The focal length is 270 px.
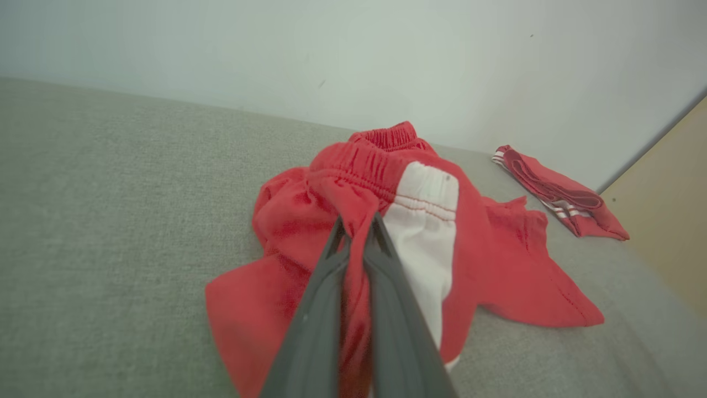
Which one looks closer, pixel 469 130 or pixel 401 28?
pixel 401 28

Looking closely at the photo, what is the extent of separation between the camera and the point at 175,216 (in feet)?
0.499

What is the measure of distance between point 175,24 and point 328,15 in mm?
207

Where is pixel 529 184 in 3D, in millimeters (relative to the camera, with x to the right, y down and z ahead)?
(268, -41, 402)

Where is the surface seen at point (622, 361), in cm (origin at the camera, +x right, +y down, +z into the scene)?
(23.3, 13.0, 21.7)

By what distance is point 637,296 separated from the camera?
1.007 ft

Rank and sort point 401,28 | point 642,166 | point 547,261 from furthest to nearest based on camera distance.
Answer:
point 642,166 → point 401,28 → point 547,261

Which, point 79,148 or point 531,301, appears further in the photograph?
point 531,301

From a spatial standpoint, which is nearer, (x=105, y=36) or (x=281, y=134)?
(x=281, y=134)

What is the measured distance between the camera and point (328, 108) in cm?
48.7

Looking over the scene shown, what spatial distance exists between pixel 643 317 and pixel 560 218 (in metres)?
0.141

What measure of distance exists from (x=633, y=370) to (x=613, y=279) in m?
0.129

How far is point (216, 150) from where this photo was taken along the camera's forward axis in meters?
0.207

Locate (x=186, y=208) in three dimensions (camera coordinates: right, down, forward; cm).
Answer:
(-10.0, -0.2, 15.8)

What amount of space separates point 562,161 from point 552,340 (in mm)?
828

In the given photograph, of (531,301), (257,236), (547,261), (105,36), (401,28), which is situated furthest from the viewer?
(401,28)

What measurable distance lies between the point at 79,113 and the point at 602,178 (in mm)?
1348

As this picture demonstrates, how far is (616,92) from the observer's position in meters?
0.677

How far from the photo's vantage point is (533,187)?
1.301ft

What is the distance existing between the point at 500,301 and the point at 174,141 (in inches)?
10.67

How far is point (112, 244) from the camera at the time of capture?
12.9 cm

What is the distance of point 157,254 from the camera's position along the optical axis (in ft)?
0.438

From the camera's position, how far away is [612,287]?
0.292 meters
